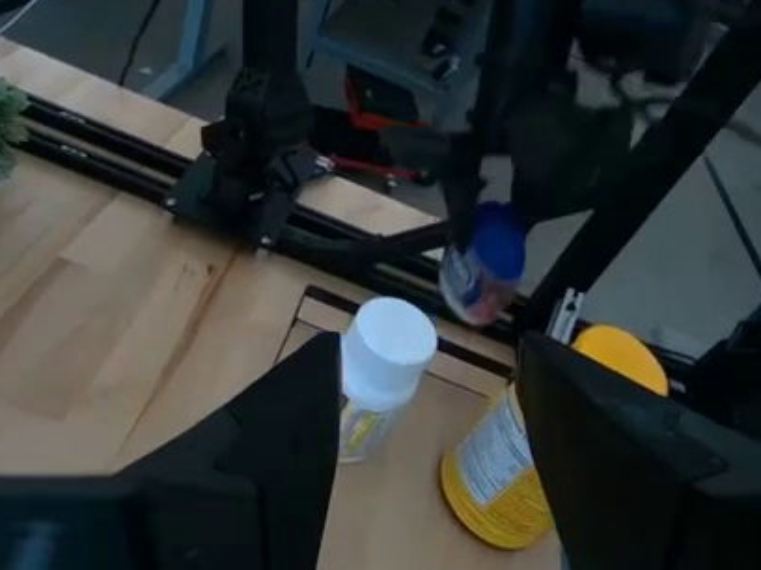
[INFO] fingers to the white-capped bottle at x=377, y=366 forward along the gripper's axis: 6.5 inches
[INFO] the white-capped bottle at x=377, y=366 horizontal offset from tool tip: Left 0.5 inches
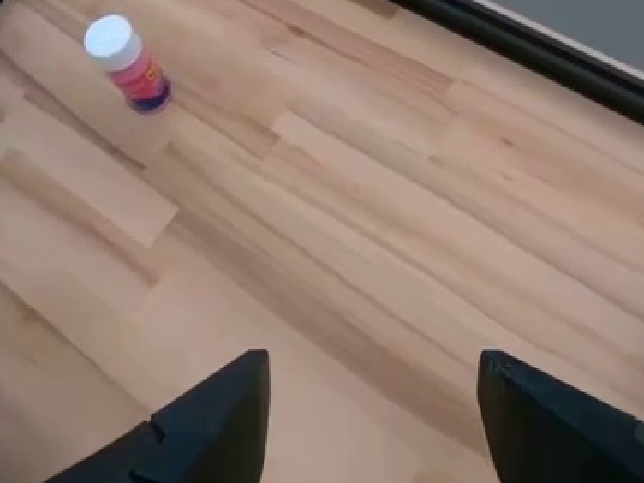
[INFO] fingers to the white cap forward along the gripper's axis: 14.2 inches
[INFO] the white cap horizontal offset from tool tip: Left 6.5 inches
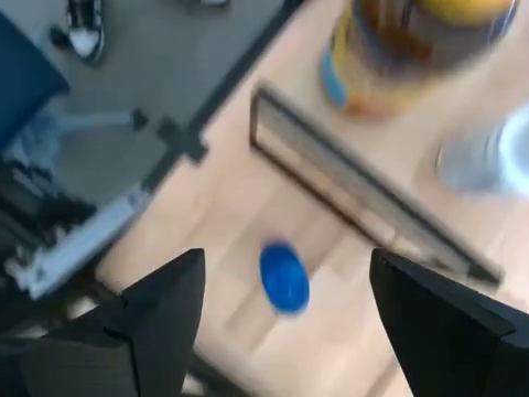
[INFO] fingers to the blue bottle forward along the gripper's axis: 6.7 inches
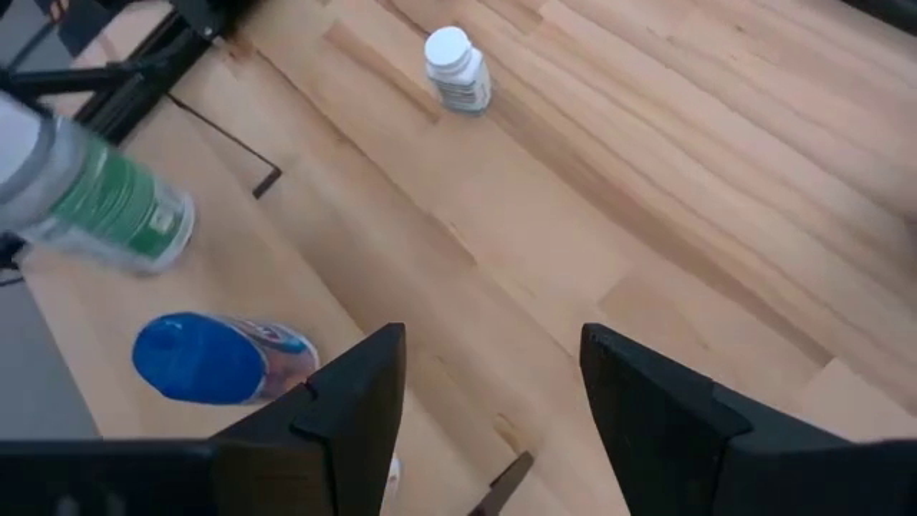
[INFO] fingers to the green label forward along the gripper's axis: 5.9 inches
